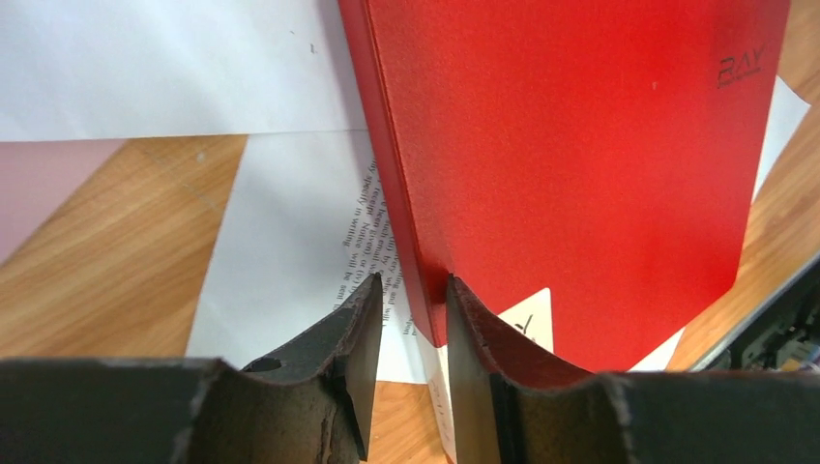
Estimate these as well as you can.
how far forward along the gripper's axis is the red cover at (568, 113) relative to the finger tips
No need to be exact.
approx. 57 mm

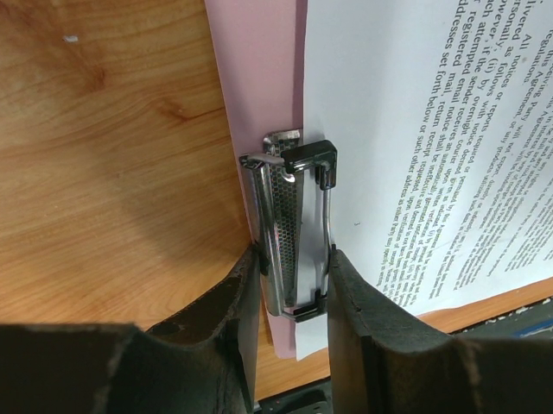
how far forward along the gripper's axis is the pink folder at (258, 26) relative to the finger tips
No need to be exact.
approx. 6 mm

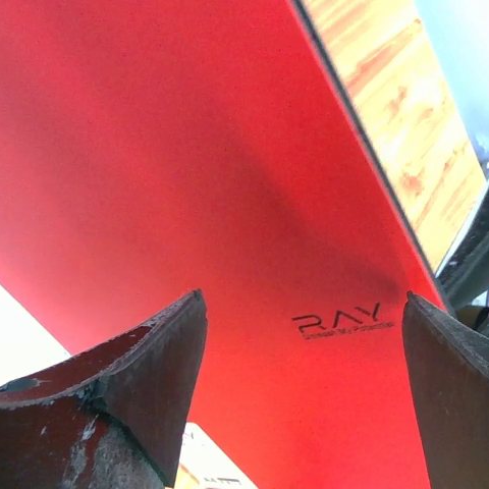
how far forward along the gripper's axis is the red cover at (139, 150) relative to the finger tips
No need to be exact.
approx. 40 mm

